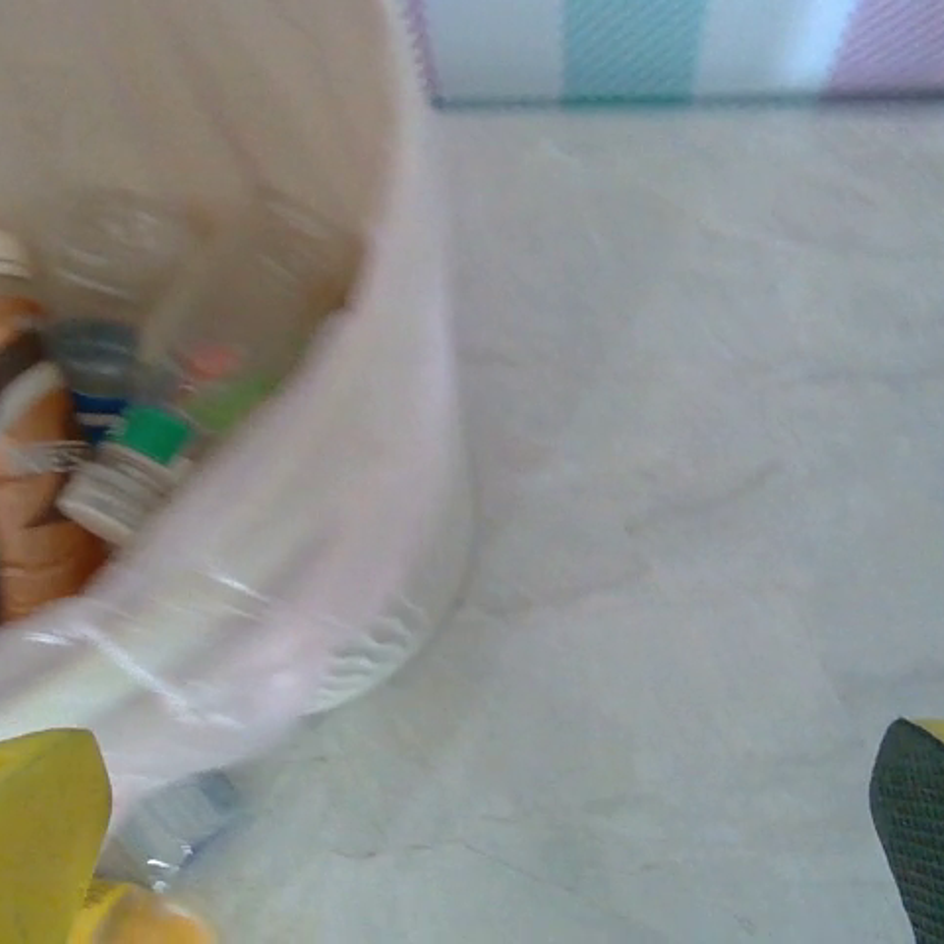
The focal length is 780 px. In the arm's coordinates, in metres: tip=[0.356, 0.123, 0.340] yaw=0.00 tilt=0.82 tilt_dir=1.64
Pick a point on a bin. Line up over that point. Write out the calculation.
Bin: at (388, 453)
Where the gripper would land: (534, 764)
Error right in the image ≈ -0.022 m
Error up in the image ≈ 0.056 m
Image right, in the arm's axes = (cos(yaw), sin(yaw)) = (cos(0.00), sin(0.00)) = (1.000, 0.000)
Image up, in the arm's axes = (-sin(yaw), cos(yaw)) = (0.000, 1.000)
Move = error right * image right + error up * image up = -0.022 * (1.000, 0.000) + 0.056 * (0.000, 1.000) = (-0.022, 0.056) m
Target = tip + move = (0.356, 0.123) + (-0.022, 0.056) = (0.334, 0.179) m
Length of the move = sqrt((-0.022)^2 + 0.056^2) = 0.060 m
Lined up to begin with (within 0.02 m)? 0.060 >= 0.02, so no
